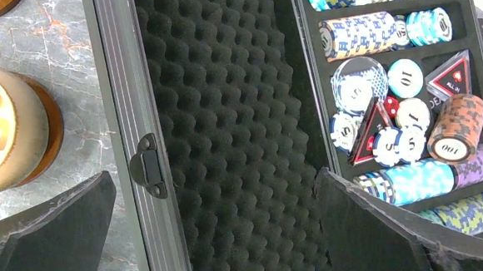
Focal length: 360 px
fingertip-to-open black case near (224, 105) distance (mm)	129
